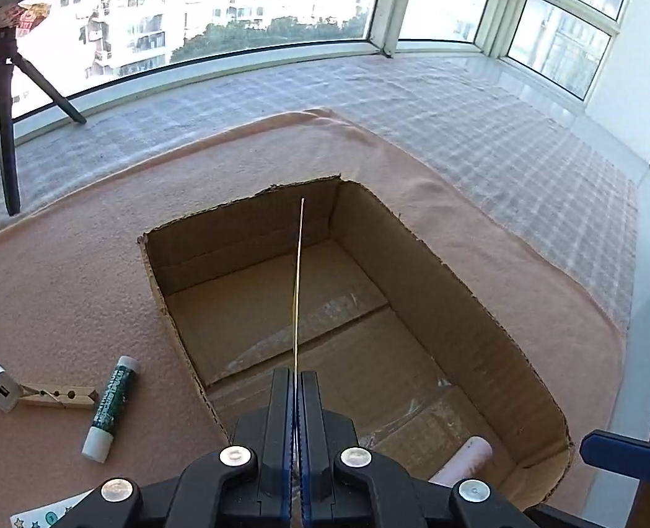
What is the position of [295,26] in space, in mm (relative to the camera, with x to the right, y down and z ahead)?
(-50, -479, 661)

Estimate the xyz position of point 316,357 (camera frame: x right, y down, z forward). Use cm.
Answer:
(-0.5, 6.3, 25.3)

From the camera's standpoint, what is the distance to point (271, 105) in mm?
520

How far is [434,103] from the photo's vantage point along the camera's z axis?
658 millimetres

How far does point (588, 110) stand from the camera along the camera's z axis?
3.599 ft

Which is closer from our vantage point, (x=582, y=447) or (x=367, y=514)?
(x=367, y=514)

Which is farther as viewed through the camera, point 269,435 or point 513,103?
point 513,103

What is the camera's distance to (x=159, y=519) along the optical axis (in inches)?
2.32

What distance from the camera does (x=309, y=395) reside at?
10.4cm

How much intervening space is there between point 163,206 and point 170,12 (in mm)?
382

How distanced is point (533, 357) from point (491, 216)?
19.3 centimetres

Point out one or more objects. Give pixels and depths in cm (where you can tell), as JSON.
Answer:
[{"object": "ring light tripod", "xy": [4, 123]}, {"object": "open cardboard box", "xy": [473, 307], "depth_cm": 23.7}, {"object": "thin black card", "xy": [297, 284], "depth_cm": 28.7}, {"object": "clothespin", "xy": [60, 396], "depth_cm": 18.6}, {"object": "glue stick", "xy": [111, 409], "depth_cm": 18.9}]

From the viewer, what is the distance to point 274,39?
0.652m

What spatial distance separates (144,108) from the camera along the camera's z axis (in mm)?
463

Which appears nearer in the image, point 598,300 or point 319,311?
point 319,311

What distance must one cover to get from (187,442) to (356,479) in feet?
0.553

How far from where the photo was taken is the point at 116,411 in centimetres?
19.1

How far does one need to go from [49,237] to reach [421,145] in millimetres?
472
